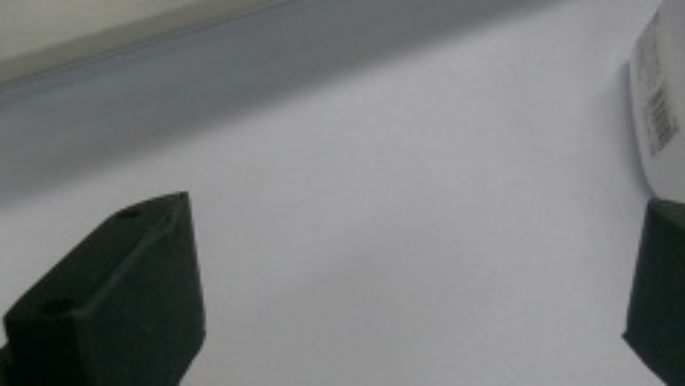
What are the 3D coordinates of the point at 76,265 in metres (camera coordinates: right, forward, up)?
(-0.034, 0.083, -0.010)

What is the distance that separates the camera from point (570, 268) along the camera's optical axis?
0.724 feet

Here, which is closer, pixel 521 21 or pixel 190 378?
pixel 190 378

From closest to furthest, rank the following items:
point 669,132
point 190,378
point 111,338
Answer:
point 111,338 → point 190,378 → point 669,132

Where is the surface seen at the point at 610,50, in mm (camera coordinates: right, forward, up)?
(125, 292, 66)

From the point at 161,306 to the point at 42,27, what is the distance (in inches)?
6.74

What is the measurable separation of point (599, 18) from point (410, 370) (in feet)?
0.680

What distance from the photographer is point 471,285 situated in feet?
0.688

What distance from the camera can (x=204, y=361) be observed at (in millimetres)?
180

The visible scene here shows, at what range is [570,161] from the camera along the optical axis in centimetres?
25.0

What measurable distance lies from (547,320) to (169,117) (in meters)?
0.149

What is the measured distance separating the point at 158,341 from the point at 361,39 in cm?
20.1

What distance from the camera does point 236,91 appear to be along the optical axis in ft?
0.791

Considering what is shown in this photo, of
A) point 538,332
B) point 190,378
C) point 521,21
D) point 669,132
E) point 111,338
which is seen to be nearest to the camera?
point 111,338

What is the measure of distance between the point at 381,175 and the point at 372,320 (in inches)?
2.28

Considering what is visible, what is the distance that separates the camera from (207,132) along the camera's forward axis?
0.748 feet

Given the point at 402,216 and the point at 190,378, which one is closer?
the point at 190,378

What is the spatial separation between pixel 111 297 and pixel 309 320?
4.74 inches

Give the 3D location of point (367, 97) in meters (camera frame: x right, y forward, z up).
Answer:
(0.010, 0.251, 0.037)

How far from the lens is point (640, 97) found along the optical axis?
0.259m

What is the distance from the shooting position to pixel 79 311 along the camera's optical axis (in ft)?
0.234

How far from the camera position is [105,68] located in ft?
0.775

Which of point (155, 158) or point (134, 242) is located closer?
point (134, 242)
